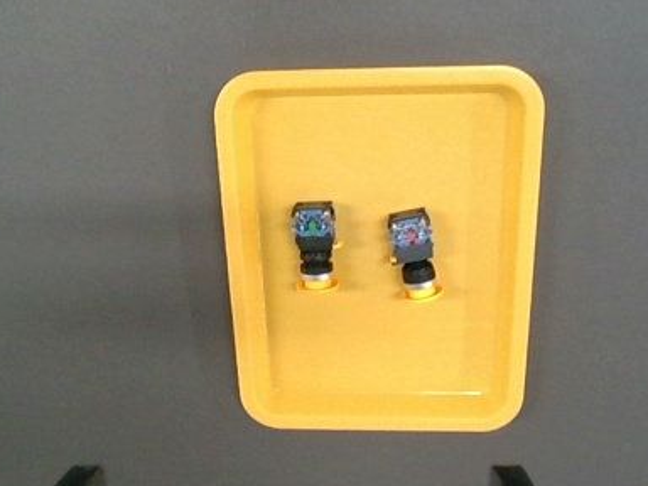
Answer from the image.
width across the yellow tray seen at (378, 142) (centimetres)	26
